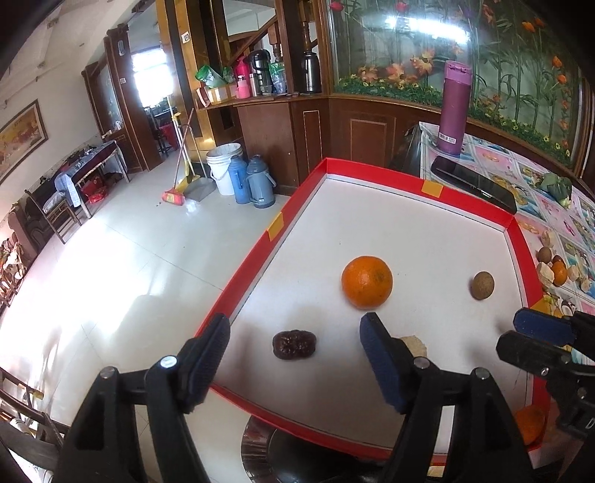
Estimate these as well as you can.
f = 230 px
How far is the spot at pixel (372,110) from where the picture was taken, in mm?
1072 mm
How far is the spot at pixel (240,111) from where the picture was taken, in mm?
1302 mm
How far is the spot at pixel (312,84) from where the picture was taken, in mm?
1183 mm
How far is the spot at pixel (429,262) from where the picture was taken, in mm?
178 mm
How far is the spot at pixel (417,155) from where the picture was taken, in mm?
347 mm
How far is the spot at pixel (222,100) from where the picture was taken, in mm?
1360 mm
